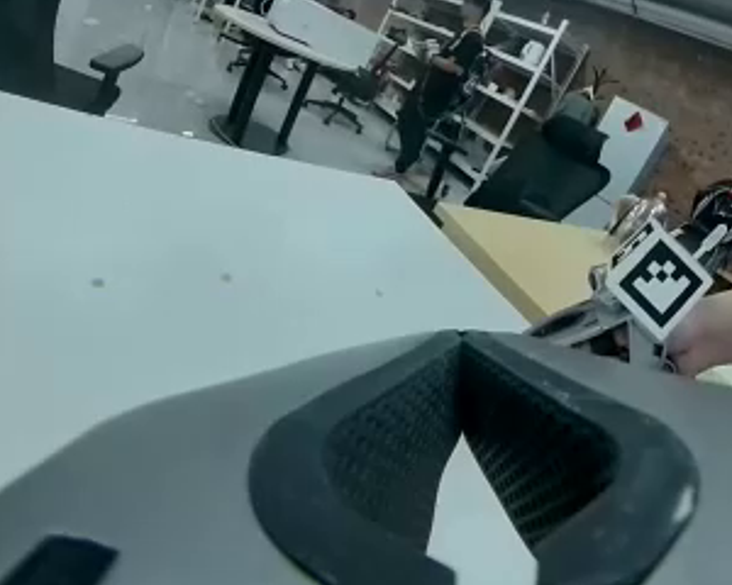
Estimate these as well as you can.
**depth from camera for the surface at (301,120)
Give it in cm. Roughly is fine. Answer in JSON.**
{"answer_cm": 301}

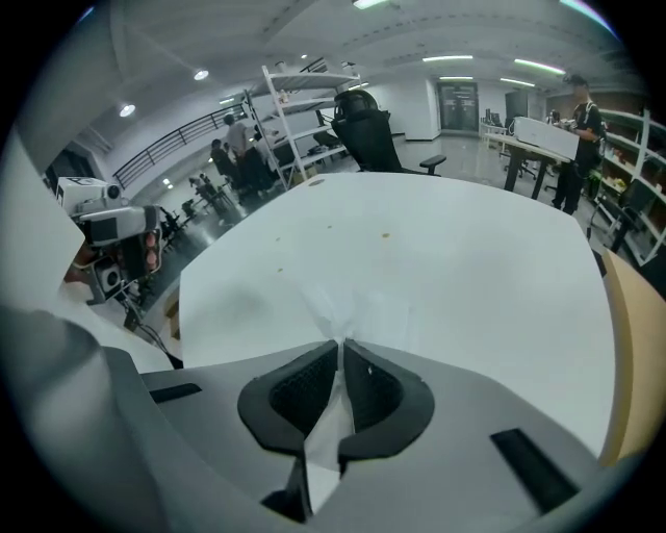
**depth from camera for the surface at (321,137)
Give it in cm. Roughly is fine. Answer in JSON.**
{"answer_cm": 260}

